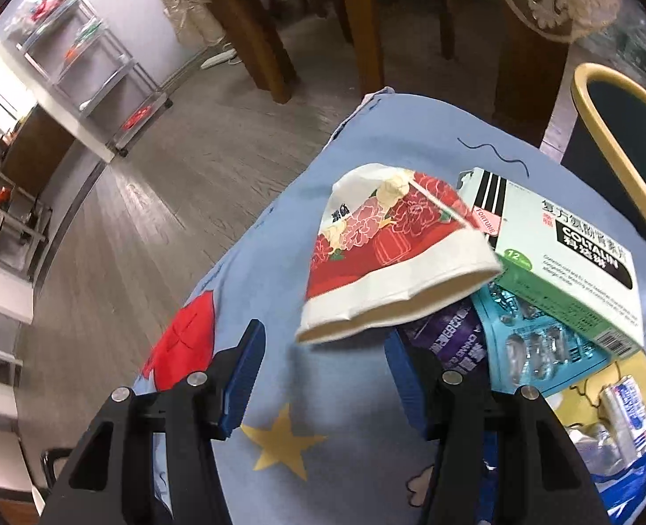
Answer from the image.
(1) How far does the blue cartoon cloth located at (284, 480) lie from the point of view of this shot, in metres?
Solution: Estimated at 0.121 metres.
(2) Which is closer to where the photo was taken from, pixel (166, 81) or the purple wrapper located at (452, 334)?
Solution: It's the purple wrapper located at (452, 334).
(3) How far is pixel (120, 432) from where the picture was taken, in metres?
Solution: 0.049 metres, roughly.
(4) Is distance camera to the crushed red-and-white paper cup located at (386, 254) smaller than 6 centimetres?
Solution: No
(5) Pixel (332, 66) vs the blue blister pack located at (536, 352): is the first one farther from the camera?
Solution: Yes
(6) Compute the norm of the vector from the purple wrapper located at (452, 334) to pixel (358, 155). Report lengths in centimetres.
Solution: My estimate is 13.5 centimetres.
